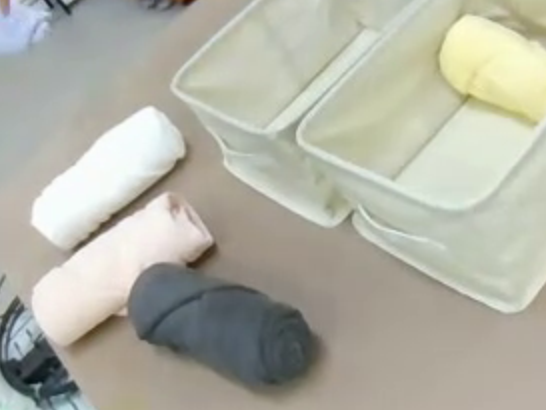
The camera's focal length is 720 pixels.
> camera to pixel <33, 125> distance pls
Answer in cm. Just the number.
337.9
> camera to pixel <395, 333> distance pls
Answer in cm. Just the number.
63.3
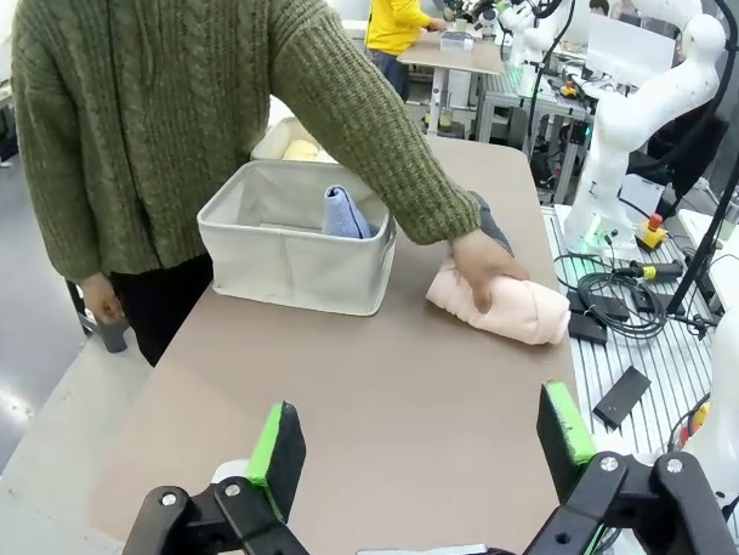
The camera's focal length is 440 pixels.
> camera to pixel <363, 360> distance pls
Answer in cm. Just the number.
60.4
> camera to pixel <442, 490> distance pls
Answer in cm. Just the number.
45.9
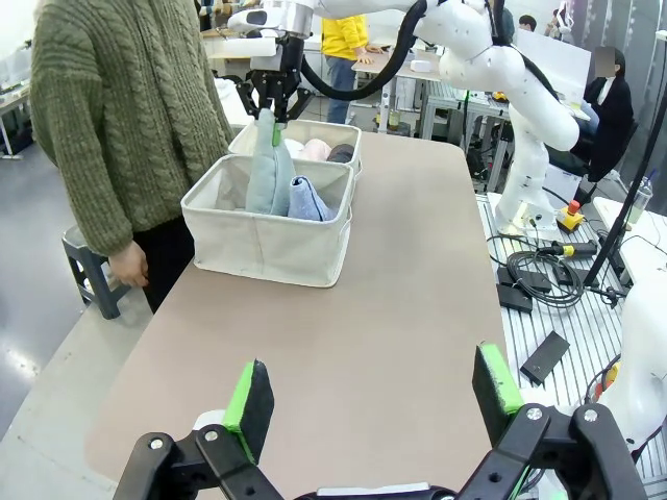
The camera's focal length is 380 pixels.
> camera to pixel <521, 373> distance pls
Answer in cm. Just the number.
69.5
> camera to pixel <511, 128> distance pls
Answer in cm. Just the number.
239.9
